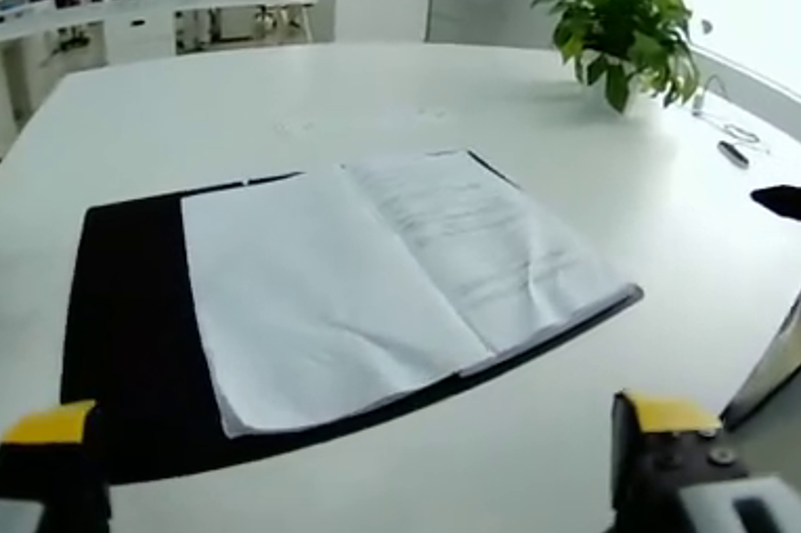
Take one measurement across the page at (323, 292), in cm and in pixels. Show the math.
True span ~ 18.3 cm
Endpoints: (198, 324), (420, 269)
Apparent span = sqrt((420 - 198)**2 + (324 - 269)**2) = 229 px
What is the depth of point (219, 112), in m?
0.678
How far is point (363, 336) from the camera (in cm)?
30.4
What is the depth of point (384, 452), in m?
0.234
